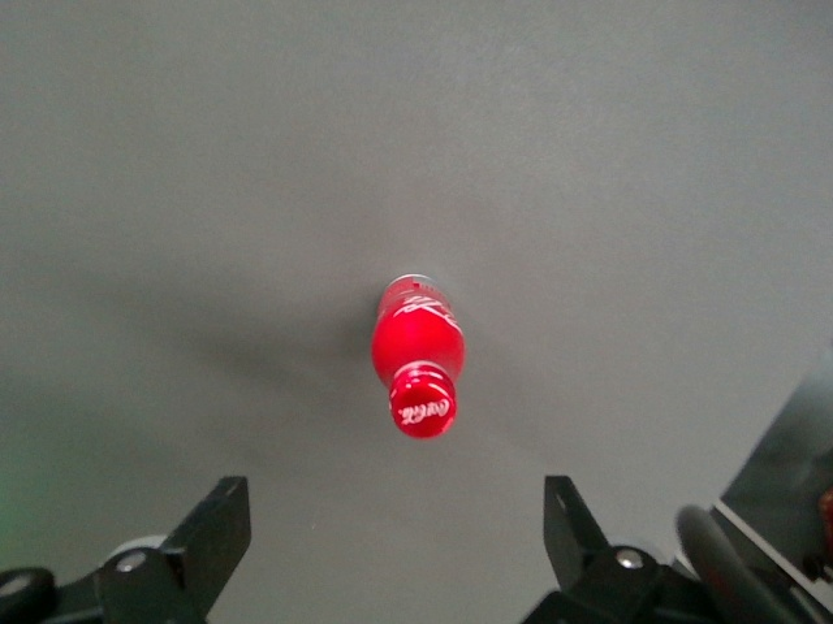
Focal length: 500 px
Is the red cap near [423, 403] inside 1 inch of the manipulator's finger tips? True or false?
False.
